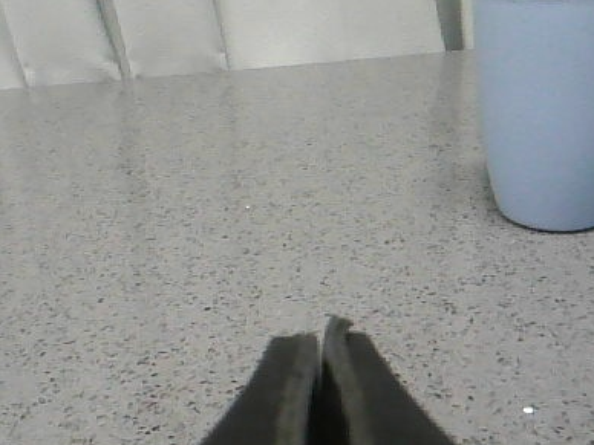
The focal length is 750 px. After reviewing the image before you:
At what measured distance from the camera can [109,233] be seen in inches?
14.96

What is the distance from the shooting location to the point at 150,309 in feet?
1.01

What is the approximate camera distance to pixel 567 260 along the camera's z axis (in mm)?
310

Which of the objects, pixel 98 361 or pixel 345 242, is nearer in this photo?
pixel 98 361

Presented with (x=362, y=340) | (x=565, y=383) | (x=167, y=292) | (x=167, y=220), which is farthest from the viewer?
(x=167, y=220)

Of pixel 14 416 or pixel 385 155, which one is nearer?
pixel 14 416

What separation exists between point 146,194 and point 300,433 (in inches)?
13.65

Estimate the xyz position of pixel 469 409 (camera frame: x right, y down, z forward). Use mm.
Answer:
(53, 58, 233)

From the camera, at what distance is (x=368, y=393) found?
0.10 meters

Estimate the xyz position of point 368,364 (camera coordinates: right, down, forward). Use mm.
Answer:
(10, 20, 107)

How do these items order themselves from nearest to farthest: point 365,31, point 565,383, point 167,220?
point 565,383 < point 167,220 < point 365,31

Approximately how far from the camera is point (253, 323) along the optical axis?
11.41 inches

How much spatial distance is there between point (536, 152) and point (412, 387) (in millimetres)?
125

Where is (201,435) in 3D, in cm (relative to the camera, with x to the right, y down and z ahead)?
(-2.9, 6.6, 23.5)

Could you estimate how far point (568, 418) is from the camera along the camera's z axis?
0.738ft

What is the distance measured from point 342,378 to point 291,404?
0.034 feet

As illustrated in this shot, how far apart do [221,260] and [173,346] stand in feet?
0.22

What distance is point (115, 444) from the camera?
236 mm

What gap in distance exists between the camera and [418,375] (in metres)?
0.25

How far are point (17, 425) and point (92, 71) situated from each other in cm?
48.4

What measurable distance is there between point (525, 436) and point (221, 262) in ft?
0.53

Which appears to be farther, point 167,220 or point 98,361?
point 167,220

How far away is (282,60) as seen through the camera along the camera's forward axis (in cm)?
67.8
